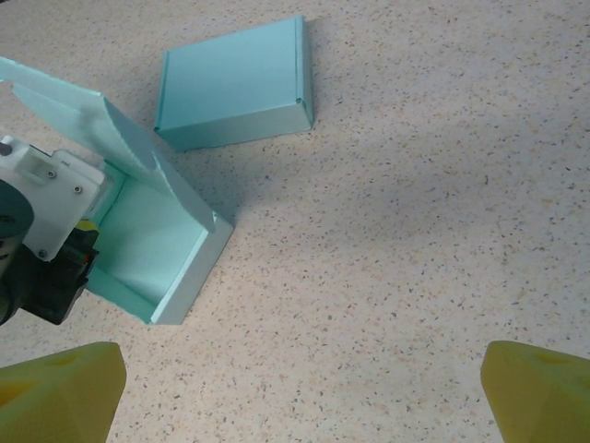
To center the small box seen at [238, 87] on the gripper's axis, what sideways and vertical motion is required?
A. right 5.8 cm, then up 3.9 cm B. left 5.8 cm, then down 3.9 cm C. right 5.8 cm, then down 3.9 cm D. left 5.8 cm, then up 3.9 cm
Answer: D.
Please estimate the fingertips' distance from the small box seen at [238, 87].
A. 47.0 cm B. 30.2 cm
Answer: B.
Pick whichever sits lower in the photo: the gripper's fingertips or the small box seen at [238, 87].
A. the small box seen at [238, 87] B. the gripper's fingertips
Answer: B.
